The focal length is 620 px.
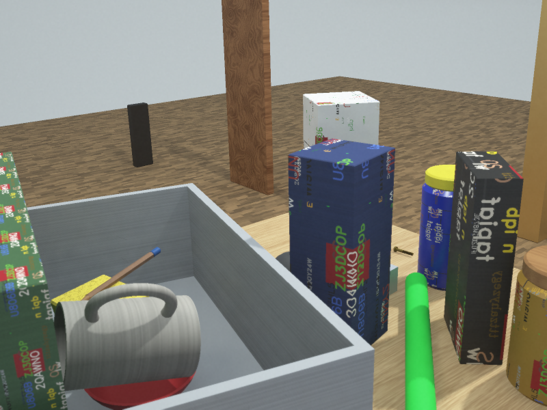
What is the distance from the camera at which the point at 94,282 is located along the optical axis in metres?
0.635

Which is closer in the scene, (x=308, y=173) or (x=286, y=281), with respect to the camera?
(x=286, y=281)

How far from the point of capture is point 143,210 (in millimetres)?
721

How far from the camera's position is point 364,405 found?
16.15 inches

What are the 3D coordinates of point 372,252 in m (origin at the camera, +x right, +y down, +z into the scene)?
(0.092, 0.044, 0.583)

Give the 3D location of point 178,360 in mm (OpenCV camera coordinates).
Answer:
(-77, 126, 507)

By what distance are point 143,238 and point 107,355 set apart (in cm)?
26.5

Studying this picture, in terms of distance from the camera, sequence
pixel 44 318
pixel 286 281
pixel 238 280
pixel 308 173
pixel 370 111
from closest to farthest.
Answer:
pixel 44 318 < pixel 286 281 < pixel 308 173 < pixel 238 280 < pixel 370 111

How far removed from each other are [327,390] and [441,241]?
35.4cm

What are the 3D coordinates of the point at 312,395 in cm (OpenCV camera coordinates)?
(2.4, 11.9, 38.9)

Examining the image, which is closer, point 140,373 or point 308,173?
point 140,373

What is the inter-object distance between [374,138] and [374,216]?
0.567ft

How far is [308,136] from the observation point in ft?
2.480

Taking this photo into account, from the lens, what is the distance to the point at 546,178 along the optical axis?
7.570ft

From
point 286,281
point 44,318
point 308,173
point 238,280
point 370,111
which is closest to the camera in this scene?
point 44,318

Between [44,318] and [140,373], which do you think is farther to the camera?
[140,373]

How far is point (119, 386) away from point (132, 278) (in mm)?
201

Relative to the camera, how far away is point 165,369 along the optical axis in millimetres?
506

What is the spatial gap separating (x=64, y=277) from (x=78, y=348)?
25.6 centimetres

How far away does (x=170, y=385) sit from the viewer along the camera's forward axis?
0.555 m

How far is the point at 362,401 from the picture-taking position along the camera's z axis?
408 mm

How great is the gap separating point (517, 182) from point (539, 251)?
6.4 centimetres

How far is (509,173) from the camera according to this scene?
534mm
